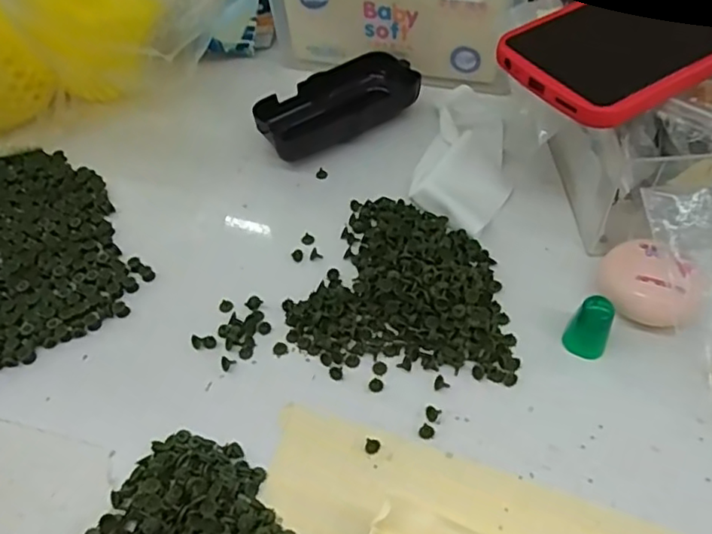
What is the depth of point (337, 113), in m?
0.39
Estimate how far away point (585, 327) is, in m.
0.28
